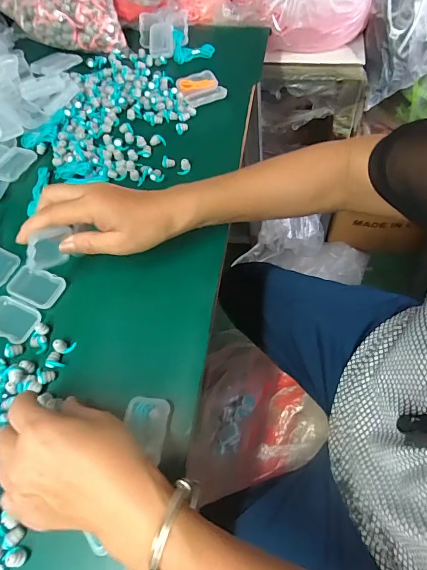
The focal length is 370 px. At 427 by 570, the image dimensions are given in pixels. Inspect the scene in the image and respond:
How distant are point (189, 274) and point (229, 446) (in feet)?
2.270

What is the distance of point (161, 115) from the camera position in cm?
51.0

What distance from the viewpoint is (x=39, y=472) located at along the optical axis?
25.3 centimetres

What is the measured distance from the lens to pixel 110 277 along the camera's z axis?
0.400m

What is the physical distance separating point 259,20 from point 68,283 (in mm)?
549

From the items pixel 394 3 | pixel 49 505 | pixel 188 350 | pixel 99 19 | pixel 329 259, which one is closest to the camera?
pixel 49 505

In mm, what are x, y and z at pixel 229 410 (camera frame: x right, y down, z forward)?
(48, 327, 981)

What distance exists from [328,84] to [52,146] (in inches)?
19.95

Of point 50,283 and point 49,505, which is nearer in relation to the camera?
point 49,505

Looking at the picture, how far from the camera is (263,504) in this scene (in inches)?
17.38

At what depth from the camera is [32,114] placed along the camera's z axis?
1.737 feet

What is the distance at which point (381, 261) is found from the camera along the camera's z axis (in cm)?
118.2

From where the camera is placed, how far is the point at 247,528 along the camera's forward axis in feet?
1.397

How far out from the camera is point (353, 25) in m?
0.614

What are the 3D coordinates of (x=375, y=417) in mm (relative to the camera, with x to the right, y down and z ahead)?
(159, 129, 351)

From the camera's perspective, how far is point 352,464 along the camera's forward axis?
376mm

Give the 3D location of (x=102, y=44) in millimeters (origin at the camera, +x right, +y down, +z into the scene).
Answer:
(-169, -372, 582)

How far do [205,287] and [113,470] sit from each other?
19.1 cm

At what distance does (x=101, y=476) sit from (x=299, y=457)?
33.3 cm

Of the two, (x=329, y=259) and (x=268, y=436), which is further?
(x=329, y=259)

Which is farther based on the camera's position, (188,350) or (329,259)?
(329,259)

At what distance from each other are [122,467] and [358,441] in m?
0.241

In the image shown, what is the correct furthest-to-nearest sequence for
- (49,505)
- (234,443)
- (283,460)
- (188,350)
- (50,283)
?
(234,443) → (283,460) → (50,283) → (188,350) → (49,505)
